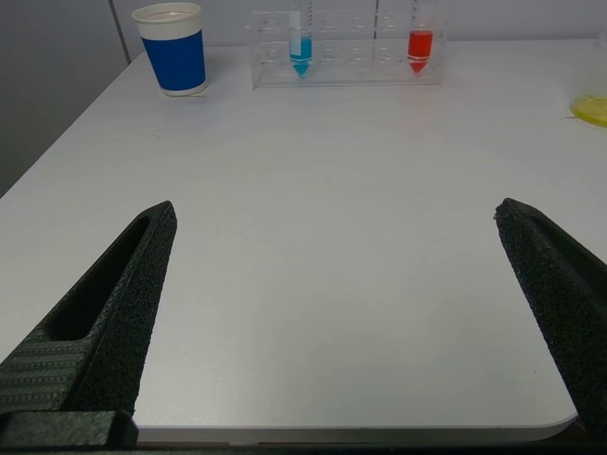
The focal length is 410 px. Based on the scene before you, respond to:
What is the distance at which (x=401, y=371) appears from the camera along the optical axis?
0.235 metres

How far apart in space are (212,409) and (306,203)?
0.183 metres

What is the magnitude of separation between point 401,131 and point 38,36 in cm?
65.3

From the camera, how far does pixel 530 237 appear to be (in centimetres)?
10.3

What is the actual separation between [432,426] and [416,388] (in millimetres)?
21

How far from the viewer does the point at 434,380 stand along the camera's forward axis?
0.230 meters

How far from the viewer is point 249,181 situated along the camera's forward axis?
14.90 inches

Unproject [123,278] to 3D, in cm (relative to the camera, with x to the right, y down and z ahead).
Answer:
(-3.9, 1.1, 9.0)

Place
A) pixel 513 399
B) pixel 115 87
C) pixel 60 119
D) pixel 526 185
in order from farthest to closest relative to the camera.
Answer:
pixel 60 119, pixel 115 87, pixel 526 185, pixel 513 399

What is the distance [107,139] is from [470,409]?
1.395ft

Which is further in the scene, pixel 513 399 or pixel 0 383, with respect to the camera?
pixel 513 399

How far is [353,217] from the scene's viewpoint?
336 mm

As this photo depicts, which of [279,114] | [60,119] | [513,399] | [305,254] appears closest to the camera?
[513,399]

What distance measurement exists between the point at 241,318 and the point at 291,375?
0.052 metres

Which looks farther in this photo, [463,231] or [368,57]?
[368,57]

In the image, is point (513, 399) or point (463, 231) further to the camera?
point (463, 231)

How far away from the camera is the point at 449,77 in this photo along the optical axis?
1.771 feet

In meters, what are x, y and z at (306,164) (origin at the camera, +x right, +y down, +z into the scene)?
(0.003, -0.061, 0.395)

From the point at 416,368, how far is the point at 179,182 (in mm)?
263

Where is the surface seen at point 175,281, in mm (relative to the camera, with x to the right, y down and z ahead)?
(-91, 39, 293)

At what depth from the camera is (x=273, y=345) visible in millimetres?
251

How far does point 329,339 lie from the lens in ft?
0.830

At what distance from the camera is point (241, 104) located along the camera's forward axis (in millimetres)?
497
